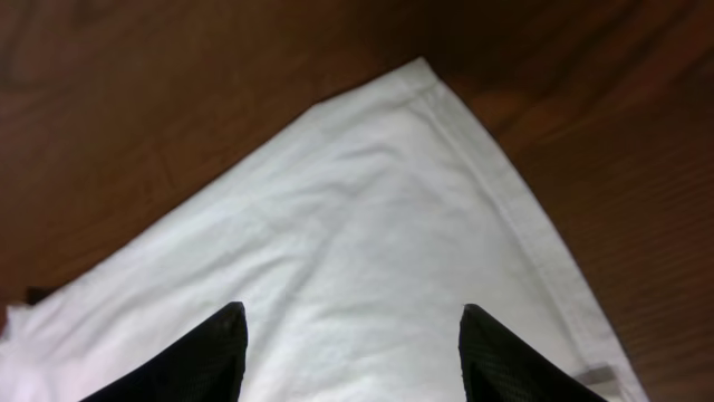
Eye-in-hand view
The estimated depth of the spot at pixel (x=449, y=343) from the camera is 231 mm.
In this image, the depth of the spot at pixel (x=23, y=370) is roughly 353 mm.
The depth at the spot at pixel (x=691, y=164) is 186 mm.
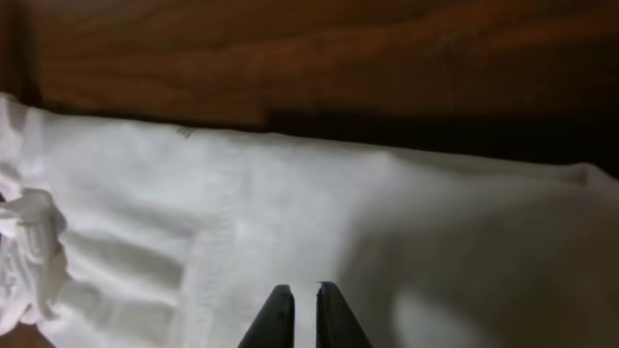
The estimated depth of the spot at pixel (x=428, y=315) from the camera is 109 mm.
In this image, the depth of the spot at pixel (x=21, y=163) is roughly 310 mm.
The depth at the spot at pixel (x=380, y=65) is 128 mm.
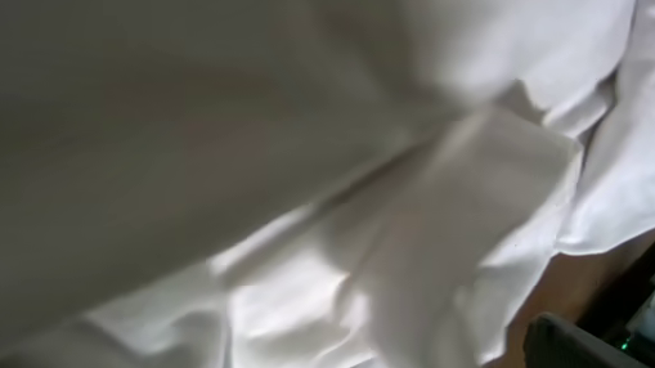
The estimated depth of the spot at pixel (x=530, y=300) from the camera is 258 mm.
In this image, the depth of the spot at pixel (x=233, y=176) is roughly 81 mm.
The depth at the spot at pixel (x=206, y=161) is 79 mm.
